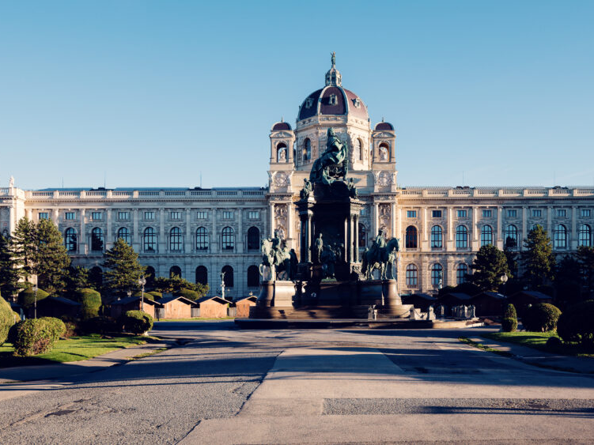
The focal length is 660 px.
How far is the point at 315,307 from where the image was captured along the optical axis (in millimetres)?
38392

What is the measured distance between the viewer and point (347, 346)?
2484 cm

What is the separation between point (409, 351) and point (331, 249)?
1654 centimetres

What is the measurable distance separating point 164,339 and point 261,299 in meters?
7.64

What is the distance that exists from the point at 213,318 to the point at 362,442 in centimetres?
5481

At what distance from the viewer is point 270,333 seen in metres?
33.3

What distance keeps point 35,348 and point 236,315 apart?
47.4m

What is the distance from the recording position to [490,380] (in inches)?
634

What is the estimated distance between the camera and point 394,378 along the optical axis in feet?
53.5

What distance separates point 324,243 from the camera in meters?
40.3

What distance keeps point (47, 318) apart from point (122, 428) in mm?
15171

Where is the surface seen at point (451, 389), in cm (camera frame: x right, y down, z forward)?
(345, 373, 1460)

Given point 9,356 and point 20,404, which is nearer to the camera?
point 20,404

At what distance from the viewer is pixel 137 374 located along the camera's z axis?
60.8 ft

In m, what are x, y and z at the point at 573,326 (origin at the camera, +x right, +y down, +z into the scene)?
(10.22, 3.84, 24.03)

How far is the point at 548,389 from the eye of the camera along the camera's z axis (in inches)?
573

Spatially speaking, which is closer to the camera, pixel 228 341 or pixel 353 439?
pixel 353 439

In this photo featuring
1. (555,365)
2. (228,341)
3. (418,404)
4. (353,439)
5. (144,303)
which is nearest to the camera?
(353,439)

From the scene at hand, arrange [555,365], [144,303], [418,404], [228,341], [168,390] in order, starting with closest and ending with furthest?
[418,404]
[168,390]
[555,365]
[228,341]
[144,303]

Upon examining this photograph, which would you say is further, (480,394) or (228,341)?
(228,341)

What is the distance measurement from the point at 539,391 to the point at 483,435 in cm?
476

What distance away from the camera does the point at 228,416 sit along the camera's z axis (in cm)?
1189

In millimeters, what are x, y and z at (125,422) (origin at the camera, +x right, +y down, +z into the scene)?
(-3006, 3511, 11653)
